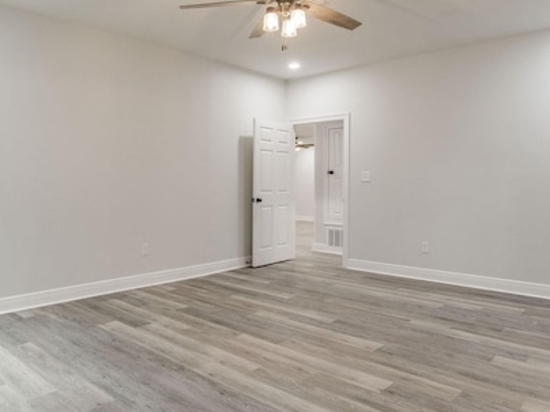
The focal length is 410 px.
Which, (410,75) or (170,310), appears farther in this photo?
(410,75)

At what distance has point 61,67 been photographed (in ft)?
12.7

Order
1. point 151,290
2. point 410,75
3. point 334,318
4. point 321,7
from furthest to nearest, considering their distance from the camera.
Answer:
point 410,75 → point 151,290 → point 334,318 → point 321,7

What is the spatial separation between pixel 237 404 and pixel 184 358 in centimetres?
68

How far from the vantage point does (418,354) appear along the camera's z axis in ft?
9.80

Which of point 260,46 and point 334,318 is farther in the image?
point 260,46

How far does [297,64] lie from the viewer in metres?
5.66

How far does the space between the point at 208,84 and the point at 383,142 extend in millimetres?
2433

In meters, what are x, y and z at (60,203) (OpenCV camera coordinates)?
(-2.12, -0.03, 3.92)

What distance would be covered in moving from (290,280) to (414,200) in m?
1.88

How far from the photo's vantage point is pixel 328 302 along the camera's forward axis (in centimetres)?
421

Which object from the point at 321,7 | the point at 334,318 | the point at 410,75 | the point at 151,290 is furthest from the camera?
the point at 410,75

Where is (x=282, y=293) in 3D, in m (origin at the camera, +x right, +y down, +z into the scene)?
(0.07, 0.94, 4.53)

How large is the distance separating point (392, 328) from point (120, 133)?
332cm

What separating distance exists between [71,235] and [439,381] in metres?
3.42

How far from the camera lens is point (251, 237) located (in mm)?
5991

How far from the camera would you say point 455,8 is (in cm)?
393

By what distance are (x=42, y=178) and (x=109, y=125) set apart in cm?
91

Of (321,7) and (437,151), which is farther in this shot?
(437,151)

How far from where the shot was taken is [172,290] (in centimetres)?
451

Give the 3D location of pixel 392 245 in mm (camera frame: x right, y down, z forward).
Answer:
(1517, 513, 5598)

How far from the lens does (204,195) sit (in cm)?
535

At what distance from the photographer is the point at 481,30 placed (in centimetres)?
453
